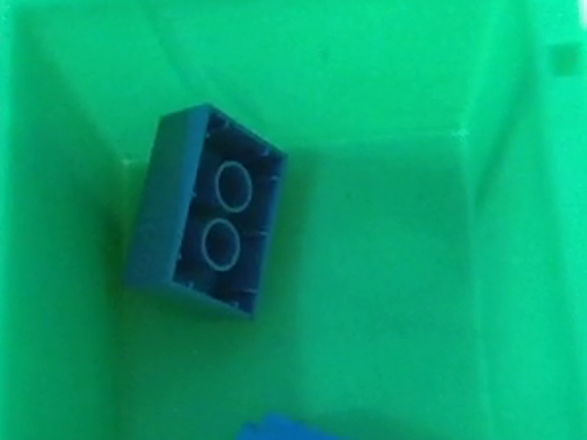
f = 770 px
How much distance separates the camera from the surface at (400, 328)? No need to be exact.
21 cm
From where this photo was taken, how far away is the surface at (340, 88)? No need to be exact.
20 cm
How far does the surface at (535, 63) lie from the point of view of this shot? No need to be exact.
15 cm
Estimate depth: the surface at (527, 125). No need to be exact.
16 cm
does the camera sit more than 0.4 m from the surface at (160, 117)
no
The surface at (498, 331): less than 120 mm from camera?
no
